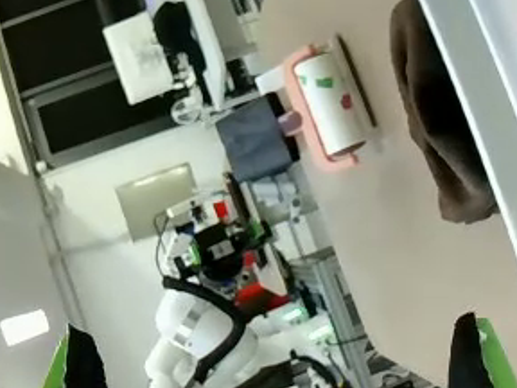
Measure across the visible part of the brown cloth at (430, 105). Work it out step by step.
Real span ≈ 17.2 cm
Opposite edges: (395, 10), (474, 222)
Span in the image = sqrt((474 - 395)^2 + (222 - 10)^2) = 226 px
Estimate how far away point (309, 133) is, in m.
0.71
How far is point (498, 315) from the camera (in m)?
0.52
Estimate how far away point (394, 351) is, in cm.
96.2
